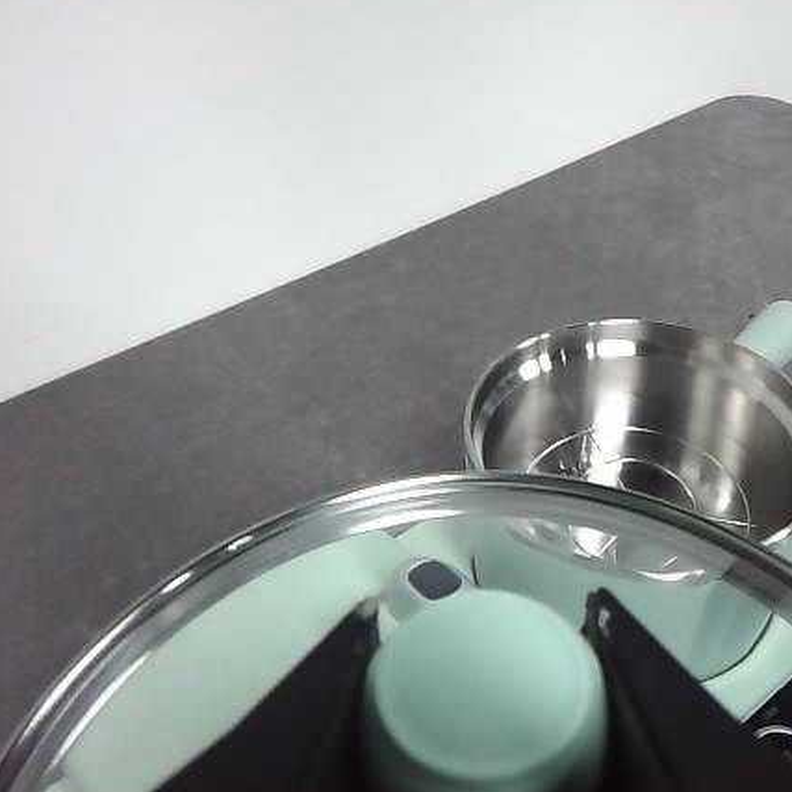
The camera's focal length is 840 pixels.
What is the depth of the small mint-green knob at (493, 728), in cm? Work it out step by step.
True span ≈ 2.8 cm
Opposite edges: (362, 728), (607, 728)
Span in the image = 607 - 362 = 245 px
Distance from the camera = focal length * true span / span in the image = 840 * 2.8 / 245 = 9.6 cm
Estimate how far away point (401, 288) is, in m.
0.70
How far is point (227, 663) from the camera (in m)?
0.15
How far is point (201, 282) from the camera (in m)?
0.66
